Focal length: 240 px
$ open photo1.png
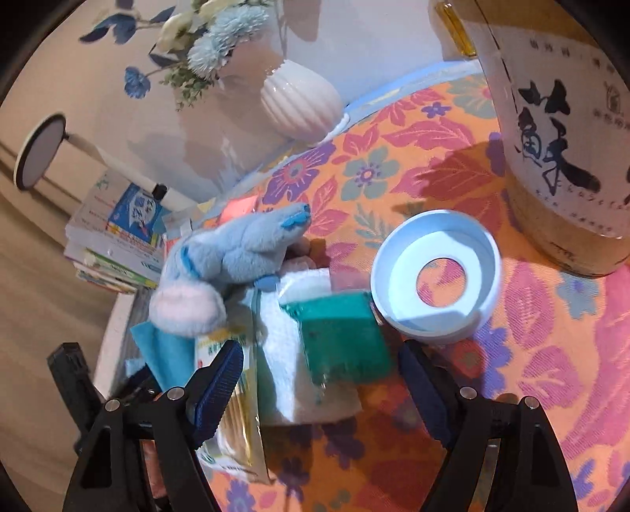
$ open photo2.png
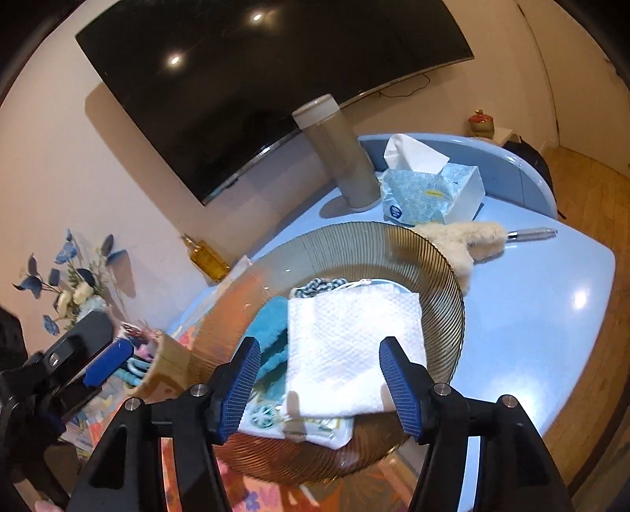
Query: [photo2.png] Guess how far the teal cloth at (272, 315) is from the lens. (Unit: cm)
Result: 22.0 centimetres.
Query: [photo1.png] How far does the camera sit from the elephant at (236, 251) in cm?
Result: 12.2 centimetres.
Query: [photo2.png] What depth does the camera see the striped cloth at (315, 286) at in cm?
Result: 27.0 centimetres.
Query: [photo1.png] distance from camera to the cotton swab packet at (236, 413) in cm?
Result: 12.2 centimetres.
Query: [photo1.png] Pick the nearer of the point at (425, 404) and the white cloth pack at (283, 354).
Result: The point at (425, 404).
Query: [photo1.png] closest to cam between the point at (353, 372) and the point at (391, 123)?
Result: The point at (353, 372).
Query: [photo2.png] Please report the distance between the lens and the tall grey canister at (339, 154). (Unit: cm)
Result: 33.7 centimetres.
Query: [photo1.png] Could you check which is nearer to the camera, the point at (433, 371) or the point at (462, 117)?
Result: The point at (433, 371).
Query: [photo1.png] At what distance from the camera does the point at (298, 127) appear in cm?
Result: 25.1 centimetres.
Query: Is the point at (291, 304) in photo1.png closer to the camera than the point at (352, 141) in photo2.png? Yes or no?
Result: Yes.
